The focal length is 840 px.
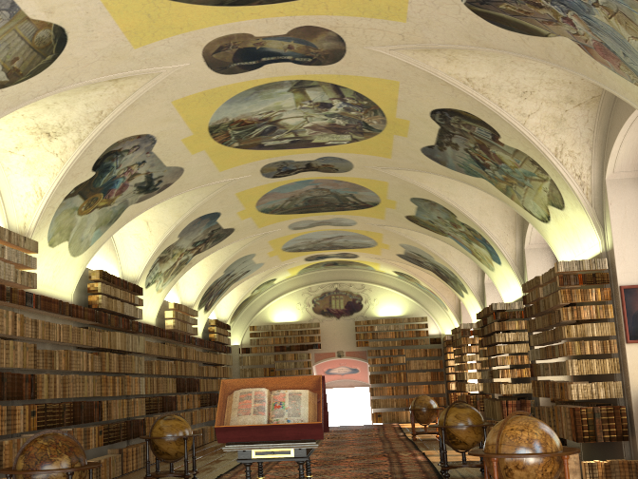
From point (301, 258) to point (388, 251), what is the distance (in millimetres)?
4437

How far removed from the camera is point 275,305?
41256 mm

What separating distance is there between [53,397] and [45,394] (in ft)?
1.78

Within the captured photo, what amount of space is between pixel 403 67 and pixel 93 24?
5.47m

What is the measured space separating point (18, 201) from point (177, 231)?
26.1 feet

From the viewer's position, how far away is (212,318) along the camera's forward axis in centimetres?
3808

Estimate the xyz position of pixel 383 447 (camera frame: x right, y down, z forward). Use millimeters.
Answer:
(1834, 5990, 24509)

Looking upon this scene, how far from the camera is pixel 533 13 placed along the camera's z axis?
11.3 meters

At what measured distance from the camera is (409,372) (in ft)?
132

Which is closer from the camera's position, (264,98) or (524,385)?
(264,98)

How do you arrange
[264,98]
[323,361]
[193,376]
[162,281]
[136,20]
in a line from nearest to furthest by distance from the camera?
1. [136,20]
2. [264,98]
3. [162,281]
4. [193,376]
5. [323,361]

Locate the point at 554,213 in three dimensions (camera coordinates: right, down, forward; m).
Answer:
(4.73, -0.53, 17.39)

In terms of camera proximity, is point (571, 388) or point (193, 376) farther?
point (193, 376)

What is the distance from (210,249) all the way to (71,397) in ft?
32.2

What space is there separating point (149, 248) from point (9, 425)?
9962mm

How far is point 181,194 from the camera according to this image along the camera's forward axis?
72.3 feet

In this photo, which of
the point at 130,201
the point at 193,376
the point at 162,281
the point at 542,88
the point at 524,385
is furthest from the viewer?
the point at 193,376

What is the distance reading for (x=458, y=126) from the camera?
16811 millimetres

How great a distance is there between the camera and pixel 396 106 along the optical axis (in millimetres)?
16808

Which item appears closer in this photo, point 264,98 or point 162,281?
point 264,98

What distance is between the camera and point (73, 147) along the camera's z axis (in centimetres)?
1542

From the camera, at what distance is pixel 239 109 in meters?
17.0

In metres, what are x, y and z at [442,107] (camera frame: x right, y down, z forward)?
(2.32, -2.48, 16.10)
